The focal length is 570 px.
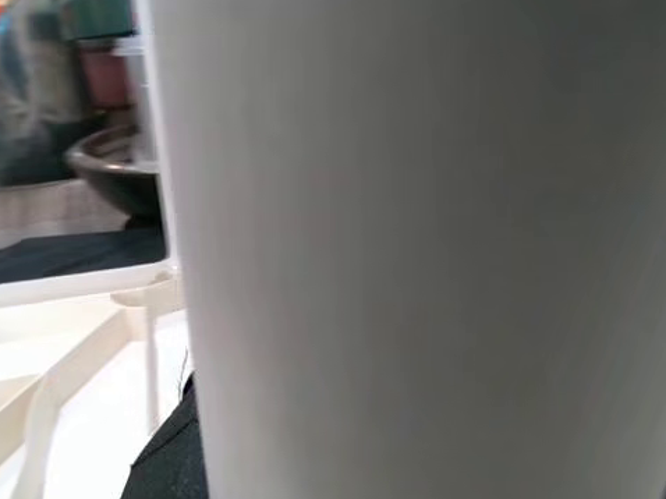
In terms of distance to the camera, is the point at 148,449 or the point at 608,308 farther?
the point at 148,449

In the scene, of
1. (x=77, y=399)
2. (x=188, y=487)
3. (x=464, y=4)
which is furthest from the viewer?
(x=77, y=399)

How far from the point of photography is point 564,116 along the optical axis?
41 mm

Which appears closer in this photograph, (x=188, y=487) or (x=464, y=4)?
(x=464, y=4)

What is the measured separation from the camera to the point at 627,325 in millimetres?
47

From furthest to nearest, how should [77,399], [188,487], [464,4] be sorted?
[77,399] > [188,487] > [464,4]

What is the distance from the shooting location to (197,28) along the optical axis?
0.044m

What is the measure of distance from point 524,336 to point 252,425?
0.089ft

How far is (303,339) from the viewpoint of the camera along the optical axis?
0.049 meters

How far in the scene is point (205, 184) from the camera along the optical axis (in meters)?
0.048

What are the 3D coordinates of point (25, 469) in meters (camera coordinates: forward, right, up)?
(0.316, -0.180, -0.128)

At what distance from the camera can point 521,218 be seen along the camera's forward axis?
4.3 cm

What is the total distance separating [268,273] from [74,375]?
0.399 metres

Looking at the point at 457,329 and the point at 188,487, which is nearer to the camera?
the point at 457,329

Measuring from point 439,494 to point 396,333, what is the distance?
0.018 m

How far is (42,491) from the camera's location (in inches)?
12.05

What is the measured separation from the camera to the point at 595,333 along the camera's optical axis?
47 millimetres

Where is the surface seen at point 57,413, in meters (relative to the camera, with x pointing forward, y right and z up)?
(0.361, -0.183, -0.109)

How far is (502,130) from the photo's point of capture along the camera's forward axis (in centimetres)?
4.1

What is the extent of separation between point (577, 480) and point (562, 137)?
0.109 ft

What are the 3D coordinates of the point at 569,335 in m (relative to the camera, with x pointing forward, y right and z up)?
(0.047, 0.019, -0.007)
